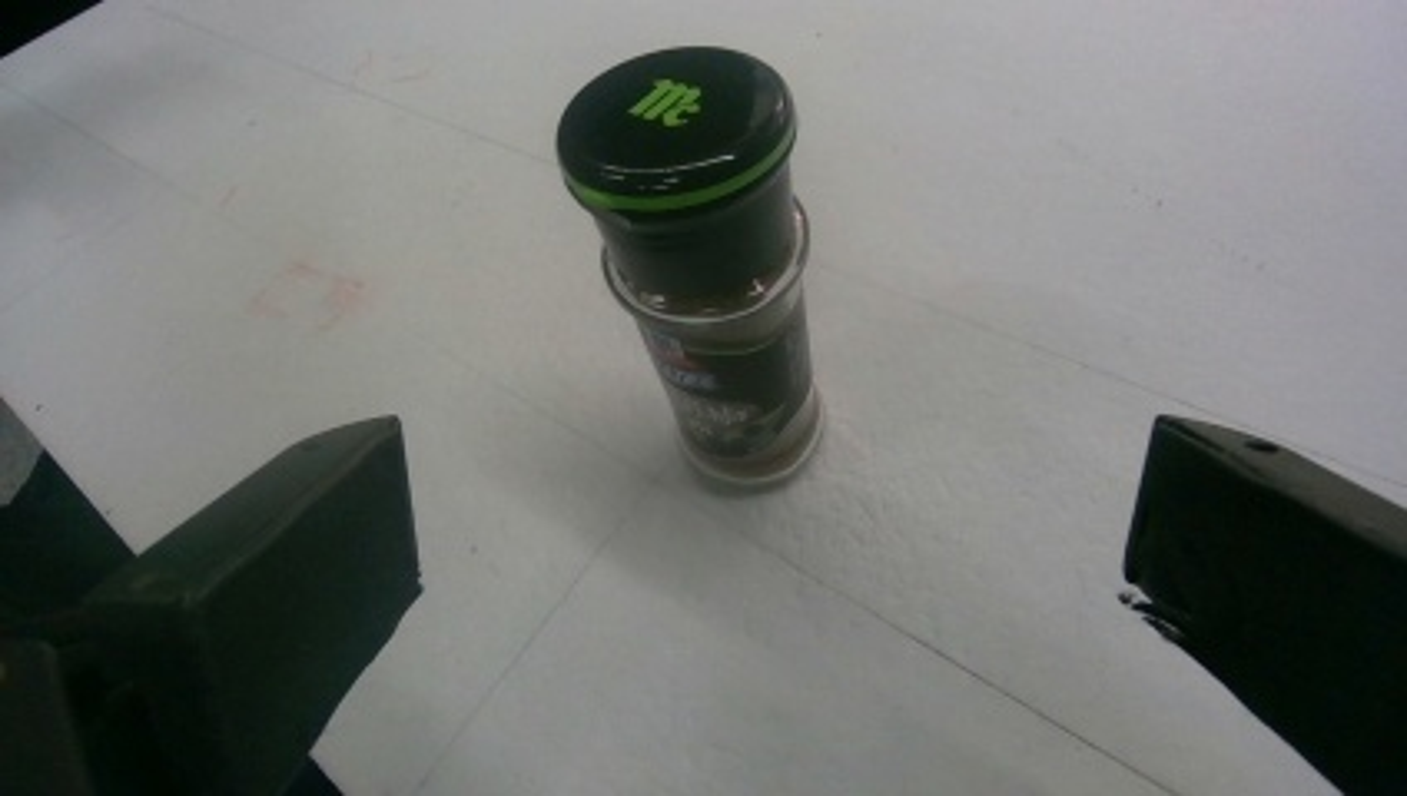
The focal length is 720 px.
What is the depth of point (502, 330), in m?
0.250
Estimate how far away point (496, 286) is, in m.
0.262
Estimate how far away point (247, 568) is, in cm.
6.1
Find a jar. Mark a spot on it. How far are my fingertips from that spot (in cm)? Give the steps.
Where the fingertips would meet: at (758, 453), depth ≈ 11.2 cm
Jar: at (711, 263), depth ≈ 12.6 cm
Forward = object depth - fingertip depth = 12.6 - 11.2 = 1.4 cm
Right of the fingertips ≈ -0.7 cm
Down from the fingertips ≈ -3.2 cm
Distance = √(forward² + right² + down²) = √(1.4² + (-0.7)² + (-3.2)²) = 3.6 cm
